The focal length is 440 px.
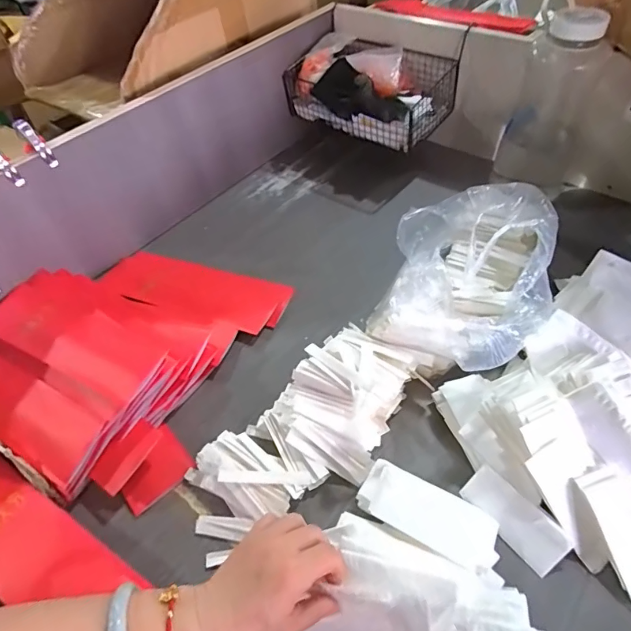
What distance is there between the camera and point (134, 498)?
0.465m

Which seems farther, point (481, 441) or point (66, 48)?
point (66, 48)

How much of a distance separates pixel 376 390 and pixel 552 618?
245mm

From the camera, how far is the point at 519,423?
16.76 inches

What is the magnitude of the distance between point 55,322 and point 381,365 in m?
0.394

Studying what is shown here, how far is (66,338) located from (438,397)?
0.438 m

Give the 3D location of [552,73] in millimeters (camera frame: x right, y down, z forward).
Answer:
(332, -339, 619)

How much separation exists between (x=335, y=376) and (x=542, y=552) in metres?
0.252

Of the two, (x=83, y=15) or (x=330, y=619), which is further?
(x=83, y=15)

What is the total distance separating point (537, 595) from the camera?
390mm

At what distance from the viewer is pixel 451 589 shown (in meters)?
0.358

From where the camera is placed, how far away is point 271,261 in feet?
2.323

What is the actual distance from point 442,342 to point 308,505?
8.81 inches

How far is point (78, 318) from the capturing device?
529mm

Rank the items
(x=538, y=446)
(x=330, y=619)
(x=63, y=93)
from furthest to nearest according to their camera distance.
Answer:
(x=63, y=93), (x=538, y=446), (x=330, y=619)

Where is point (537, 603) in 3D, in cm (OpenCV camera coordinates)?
(19.4, 25.2, 38.6)

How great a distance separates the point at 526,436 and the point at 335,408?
18.9 centimetres

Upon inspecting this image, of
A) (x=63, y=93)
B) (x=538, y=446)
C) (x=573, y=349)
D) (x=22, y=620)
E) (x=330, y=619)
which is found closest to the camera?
(x=22, y=620)

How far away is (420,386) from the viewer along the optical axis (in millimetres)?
525

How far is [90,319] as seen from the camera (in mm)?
531

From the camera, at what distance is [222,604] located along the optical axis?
0.316m

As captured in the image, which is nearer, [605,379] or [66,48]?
[605,379]

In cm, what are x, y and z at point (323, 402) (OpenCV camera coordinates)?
(0.9, 9.6, 48.6)
